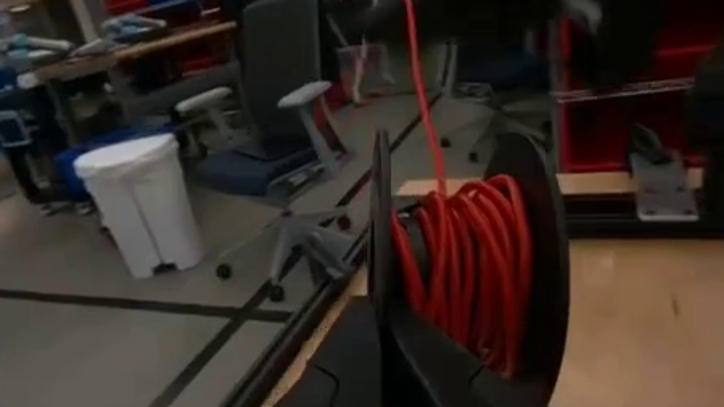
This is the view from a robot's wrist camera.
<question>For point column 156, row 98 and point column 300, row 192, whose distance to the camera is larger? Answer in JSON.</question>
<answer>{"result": "point column 156, row 98"}</answer>
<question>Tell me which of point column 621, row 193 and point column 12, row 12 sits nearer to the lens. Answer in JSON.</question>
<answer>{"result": "point column 621, row 193"}</answer>
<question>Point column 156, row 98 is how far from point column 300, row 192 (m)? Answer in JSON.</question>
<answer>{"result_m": 1.66}</answer>
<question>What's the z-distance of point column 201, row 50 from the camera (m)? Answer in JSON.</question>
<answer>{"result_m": 3.86}</answer>
